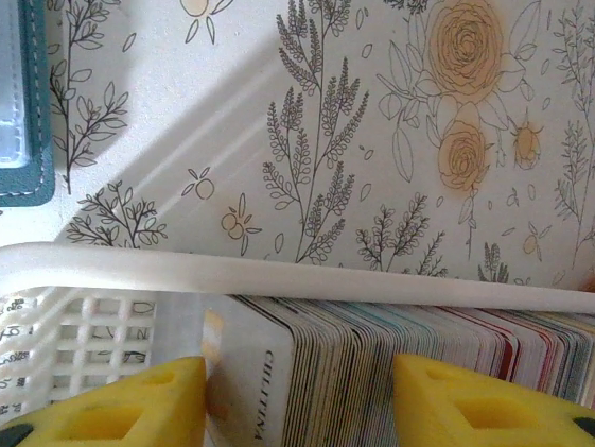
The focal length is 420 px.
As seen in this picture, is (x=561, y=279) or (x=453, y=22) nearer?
(x=453, y=22)

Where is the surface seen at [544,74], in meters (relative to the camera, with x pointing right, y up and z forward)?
(0.108, 0.065, 0.179)

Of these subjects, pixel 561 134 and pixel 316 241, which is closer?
pixel 316 241

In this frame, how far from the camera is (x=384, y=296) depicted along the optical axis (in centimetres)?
10.8

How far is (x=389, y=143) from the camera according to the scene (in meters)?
0.149

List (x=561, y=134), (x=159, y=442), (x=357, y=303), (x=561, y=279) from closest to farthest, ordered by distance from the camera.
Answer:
(x=159, y=442) → (x=357, y=303) → (x=561, y=134) → (x=561, y=279)

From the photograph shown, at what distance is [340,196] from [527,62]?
0.343ft

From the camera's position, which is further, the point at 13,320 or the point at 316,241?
the point at 316,241

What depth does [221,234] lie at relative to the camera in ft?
0.420

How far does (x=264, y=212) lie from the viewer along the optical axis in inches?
5.24

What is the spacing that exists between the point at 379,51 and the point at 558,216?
13.1 centimetres

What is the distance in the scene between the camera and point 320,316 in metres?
0.090

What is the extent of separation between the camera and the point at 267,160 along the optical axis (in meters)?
0.130

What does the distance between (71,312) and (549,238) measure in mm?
208

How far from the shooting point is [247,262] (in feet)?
0.293

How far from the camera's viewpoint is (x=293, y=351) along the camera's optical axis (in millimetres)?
77

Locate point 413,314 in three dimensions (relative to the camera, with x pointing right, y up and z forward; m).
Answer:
(0.030, -0.024, 0.109)

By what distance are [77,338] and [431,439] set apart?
94 millimetres

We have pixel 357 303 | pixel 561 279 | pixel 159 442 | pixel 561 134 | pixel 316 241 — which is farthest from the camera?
pixel 561 279

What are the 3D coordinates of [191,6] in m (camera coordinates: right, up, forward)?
(-0.029, 0.059, 0.111)

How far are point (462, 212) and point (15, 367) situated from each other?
163 mm

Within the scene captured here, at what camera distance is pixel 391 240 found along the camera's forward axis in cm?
15.9

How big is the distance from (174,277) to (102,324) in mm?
47
